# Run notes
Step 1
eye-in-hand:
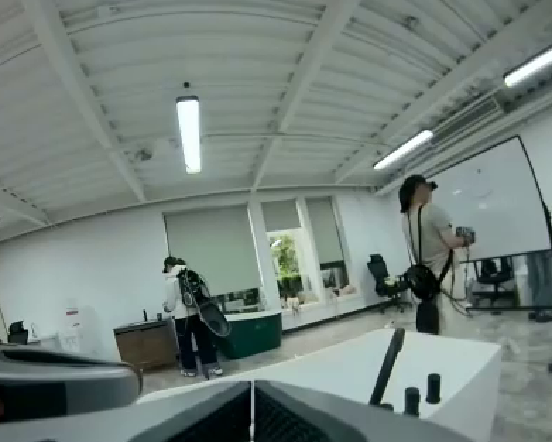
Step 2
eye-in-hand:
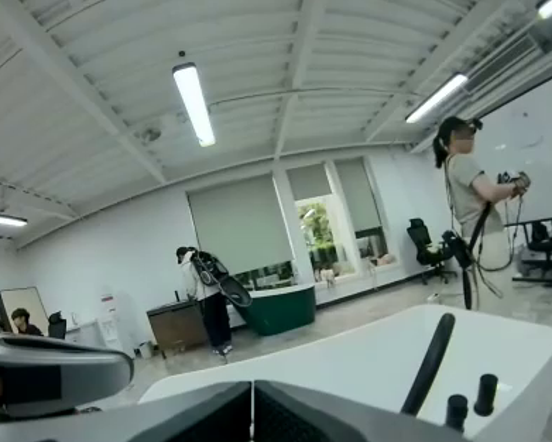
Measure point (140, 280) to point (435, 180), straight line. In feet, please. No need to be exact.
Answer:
20
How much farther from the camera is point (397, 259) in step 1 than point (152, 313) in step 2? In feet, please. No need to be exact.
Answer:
7
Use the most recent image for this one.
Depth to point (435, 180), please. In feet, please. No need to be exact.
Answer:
13
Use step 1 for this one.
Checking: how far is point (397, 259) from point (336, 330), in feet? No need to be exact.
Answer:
8
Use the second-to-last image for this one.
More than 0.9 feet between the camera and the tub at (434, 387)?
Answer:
yes
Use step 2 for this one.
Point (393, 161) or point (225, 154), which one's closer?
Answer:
point (225, 154)
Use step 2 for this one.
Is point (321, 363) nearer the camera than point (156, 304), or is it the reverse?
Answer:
point (321, 363)
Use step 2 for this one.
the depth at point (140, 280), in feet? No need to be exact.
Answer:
10
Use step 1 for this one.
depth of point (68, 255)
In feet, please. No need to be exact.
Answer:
9
